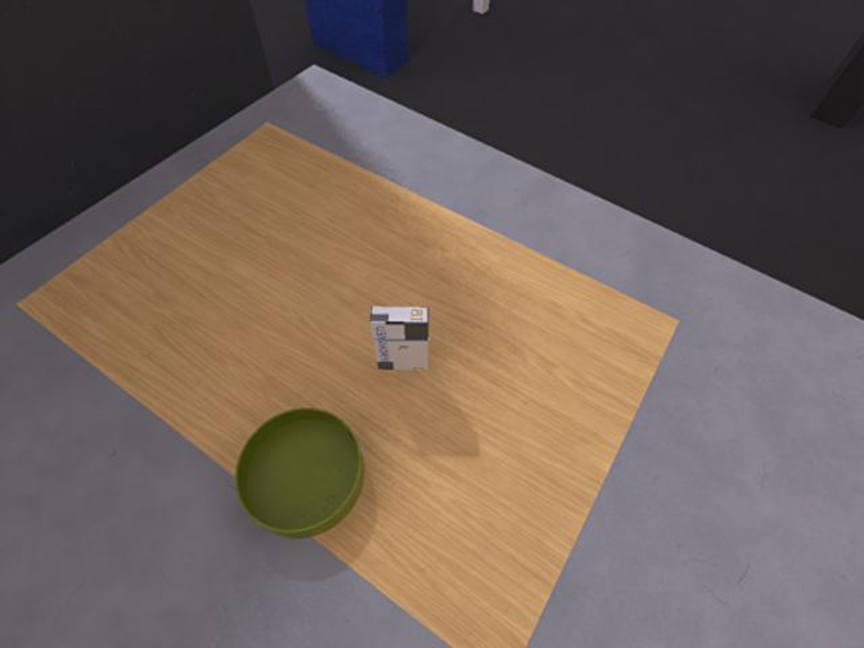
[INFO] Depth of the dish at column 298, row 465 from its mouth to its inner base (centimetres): 1.9 centimeters
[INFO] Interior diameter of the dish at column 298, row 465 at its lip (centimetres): 8.7 centimeters
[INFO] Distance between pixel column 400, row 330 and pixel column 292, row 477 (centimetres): 13.8 centimeters
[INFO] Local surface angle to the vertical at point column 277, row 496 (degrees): 90 degrees
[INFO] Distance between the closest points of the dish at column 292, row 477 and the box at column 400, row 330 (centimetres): 5.9 centimeters
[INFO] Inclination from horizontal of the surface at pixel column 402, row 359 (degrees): 90 degrees
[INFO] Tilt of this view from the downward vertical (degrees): 32 degrees
